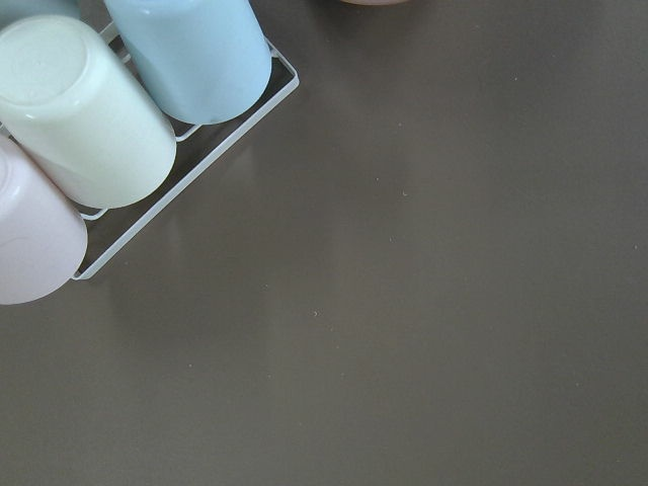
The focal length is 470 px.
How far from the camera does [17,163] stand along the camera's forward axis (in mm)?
221

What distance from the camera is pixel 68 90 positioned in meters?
0.207

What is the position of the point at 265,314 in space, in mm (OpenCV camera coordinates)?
(-44, 51, 349)

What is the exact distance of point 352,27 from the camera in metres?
0.353

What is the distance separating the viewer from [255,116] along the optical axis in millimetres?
349

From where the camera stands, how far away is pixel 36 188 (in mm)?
230

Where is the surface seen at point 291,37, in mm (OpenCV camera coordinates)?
(-25, -157, 355)

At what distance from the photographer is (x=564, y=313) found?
1.107 feet

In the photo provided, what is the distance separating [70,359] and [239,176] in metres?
0.189

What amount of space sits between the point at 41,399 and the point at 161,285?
0.127 m

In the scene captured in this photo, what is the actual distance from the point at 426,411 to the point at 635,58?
0.299 meters

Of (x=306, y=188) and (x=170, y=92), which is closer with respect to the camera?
(x=170, y=92)

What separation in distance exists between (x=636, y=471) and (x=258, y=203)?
0.332 meters

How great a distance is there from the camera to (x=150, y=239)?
1.169 ft

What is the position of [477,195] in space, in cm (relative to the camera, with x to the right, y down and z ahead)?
(11.2, -3.6, 34.5)

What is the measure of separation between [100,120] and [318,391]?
9.05 inches

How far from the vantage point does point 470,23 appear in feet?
1.144

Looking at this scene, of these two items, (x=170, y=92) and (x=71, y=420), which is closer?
(x=170, y=92)

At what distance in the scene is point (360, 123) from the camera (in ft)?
1.152

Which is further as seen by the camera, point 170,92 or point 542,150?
point 542,150

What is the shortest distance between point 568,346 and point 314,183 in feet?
0.714
